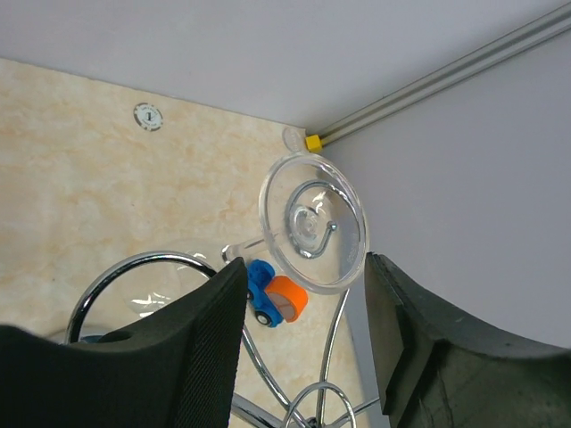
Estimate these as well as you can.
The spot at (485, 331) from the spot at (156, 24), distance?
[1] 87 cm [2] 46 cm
2
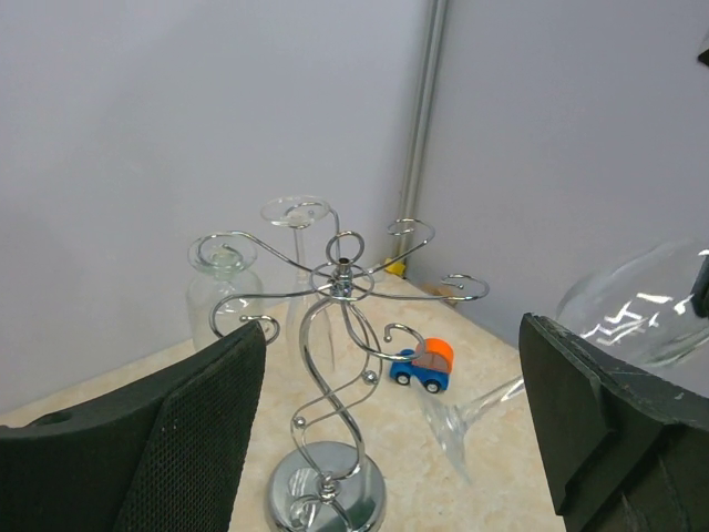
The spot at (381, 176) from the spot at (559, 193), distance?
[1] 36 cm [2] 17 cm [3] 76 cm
1
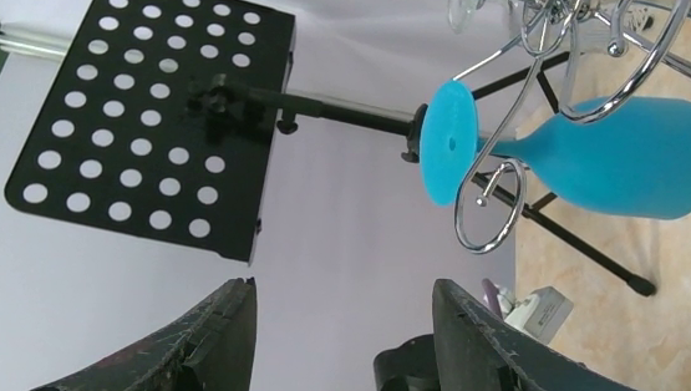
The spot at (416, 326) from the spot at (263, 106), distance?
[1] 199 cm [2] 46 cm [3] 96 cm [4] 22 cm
2
